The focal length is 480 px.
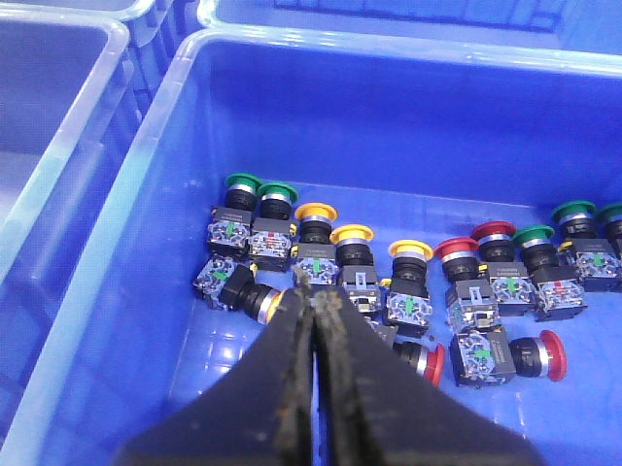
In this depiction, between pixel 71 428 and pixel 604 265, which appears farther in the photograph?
pixel 604 265

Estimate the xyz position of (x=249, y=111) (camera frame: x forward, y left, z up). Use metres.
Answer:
(0.406, 0.053, 0.085)

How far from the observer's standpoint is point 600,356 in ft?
1.273

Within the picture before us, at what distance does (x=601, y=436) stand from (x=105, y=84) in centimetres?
43.3

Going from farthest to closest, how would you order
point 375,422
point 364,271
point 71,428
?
point 364,271
point 71,428
point 375,422

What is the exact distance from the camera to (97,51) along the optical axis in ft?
1.214

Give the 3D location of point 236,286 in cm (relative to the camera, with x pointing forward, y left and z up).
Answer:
(37.9, 6.0, -6.0)

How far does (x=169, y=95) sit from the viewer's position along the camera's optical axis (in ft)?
1.041

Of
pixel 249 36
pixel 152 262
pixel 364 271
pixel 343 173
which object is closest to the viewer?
pixel 152 262

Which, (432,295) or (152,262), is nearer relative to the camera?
(152,262)

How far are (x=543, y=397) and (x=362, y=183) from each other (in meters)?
0.235

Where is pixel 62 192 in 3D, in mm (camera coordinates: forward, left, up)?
(282, 146, 11)

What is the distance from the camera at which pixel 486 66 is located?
0.352 m

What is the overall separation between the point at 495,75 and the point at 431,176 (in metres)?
0.118

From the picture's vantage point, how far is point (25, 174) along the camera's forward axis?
1.495 feet

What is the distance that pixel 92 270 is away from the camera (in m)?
0.239

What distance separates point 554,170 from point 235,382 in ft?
1.405

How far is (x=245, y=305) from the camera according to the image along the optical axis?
0.379 metres

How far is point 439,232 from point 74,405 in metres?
0.334

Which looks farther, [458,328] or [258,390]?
[458,328]

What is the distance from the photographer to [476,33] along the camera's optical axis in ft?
2.140

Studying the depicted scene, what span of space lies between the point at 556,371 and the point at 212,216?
0.299 metres

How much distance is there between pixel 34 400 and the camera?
0.202m
